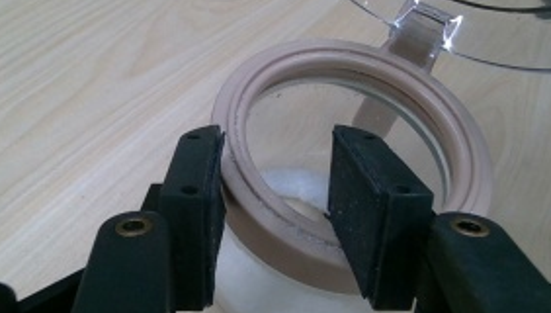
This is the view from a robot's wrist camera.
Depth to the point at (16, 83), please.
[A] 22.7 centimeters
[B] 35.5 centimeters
[A]
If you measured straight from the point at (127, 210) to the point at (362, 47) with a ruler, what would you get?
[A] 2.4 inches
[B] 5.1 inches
[B]
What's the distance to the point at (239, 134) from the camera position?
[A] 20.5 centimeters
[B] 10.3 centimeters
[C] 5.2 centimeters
[B]
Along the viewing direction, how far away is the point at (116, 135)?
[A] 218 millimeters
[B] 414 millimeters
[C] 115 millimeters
[A]
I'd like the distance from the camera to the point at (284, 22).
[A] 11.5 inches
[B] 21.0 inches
[A]
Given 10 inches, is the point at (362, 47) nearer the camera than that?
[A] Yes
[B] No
[A]
